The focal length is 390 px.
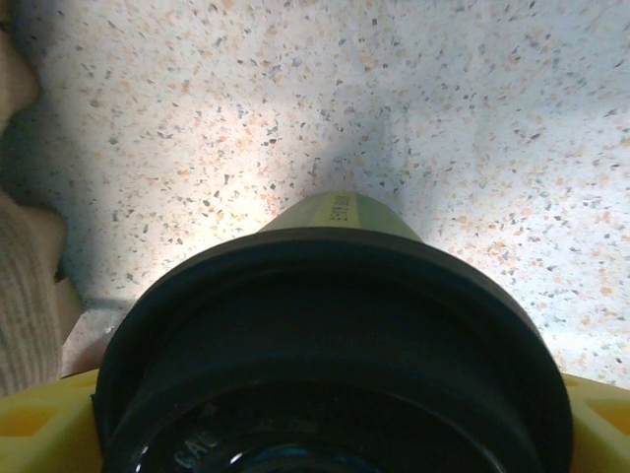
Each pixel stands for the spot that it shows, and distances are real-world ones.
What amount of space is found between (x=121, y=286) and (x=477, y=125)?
0.19 m

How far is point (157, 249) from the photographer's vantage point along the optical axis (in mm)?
192

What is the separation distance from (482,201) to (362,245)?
0.434 ft

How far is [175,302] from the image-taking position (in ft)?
0.21

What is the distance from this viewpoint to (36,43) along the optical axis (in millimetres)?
167

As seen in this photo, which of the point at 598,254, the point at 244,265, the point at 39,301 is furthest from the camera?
the point at 598,254

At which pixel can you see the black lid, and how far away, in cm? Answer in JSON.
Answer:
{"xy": [325, 335], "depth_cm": 5.2}

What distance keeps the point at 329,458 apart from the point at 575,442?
4.4 cm

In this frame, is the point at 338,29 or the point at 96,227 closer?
the point at 338,29

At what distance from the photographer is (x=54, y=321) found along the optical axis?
15.3 cm

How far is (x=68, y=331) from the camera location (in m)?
0.19

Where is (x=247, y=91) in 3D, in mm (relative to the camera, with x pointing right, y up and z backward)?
(-30, 64, -165)

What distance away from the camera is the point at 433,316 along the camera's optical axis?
0.199 feet

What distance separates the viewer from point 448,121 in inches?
6.39

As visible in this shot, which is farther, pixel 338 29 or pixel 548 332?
pixel 548 332

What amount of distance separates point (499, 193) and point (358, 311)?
139 mm

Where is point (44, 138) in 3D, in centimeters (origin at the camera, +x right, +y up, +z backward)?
(-12.8, 4.8, -17.9)

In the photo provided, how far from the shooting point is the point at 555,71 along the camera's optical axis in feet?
0.50
